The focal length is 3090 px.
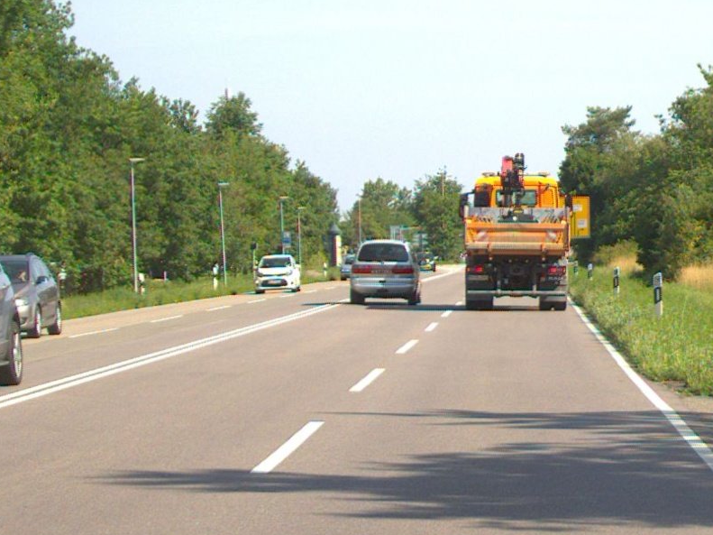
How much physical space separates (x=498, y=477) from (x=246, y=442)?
416 centimetres

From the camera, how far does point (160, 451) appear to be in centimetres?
2286

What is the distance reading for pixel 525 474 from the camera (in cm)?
2065

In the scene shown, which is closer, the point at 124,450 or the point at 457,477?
the point at 457,477

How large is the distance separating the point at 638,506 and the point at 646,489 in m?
1.10

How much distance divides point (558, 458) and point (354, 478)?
2398 mm

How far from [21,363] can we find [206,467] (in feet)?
37.7

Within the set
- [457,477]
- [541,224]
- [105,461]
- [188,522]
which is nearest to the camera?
[188,522]

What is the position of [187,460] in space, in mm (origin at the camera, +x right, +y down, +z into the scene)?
(-1179, 1343, 21776)

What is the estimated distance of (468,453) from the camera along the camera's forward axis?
2261 centimetres

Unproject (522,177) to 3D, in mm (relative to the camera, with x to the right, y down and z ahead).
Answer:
(4223, -2292, 78818)

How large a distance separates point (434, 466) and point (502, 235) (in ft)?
171

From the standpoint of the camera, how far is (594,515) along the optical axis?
57.2 ft

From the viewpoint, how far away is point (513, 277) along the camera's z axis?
74.1 meters

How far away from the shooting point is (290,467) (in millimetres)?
20811

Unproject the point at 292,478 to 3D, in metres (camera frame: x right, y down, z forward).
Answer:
(-0.41, 1.35, 19.99)

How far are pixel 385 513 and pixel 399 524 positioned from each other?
1.90 ft

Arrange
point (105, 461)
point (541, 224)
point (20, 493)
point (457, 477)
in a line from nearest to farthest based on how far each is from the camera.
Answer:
1. point (20, 493)
2. point (457, 477)
3. point (105, 461)
4. point (541, 224)

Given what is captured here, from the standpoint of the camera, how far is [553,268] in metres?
74.0

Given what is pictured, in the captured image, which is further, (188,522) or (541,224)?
(541,224)

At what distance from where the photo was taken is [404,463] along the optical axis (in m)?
21.7

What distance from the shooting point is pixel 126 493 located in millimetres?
19039
